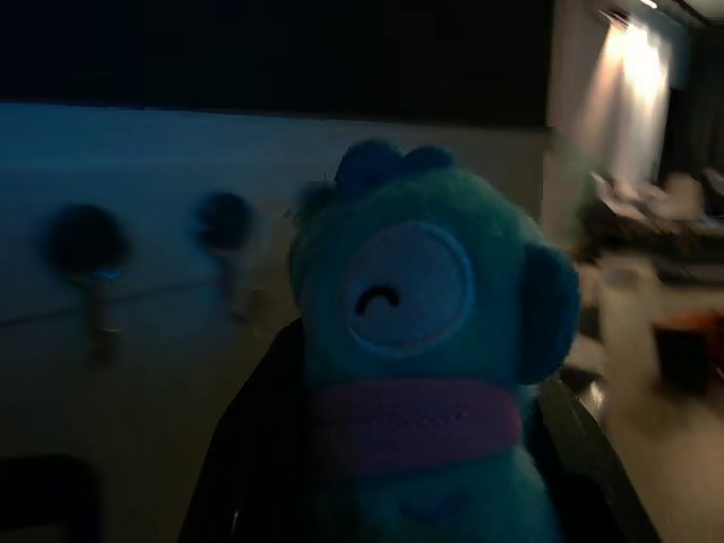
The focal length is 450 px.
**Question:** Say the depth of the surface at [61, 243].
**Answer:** 12.1 centimeters

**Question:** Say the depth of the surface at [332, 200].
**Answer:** 8.9 centimeters

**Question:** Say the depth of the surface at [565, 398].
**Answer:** 8.0 centimeters

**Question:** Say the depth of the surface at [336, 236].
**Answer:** 7.9 centimeters

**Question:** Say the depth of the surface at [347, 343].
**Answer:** 7.3 centimeters

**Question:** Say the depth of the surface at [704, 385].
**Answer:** 55.3 centimeters

